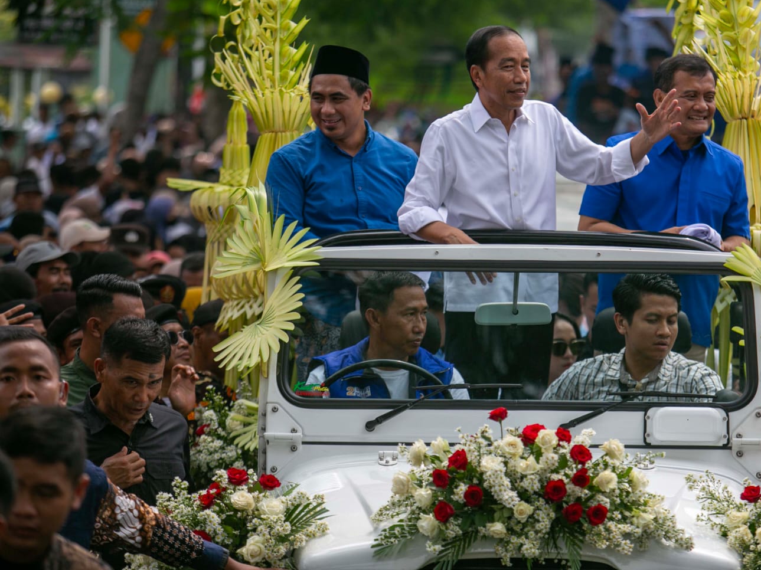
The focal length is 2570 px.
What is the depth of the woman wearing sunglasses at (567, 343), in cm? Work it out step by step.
Edge pixels: (558, 312), (552, 382)
Physical size ~ 26.7 cm
Apparent size = sqrt((558 - 552)**2 + (382 - 312)**2) = 70 px
Distance = focal length * physical size / apparent size = 2570 * 26.7 / 70 = 980.3 cm
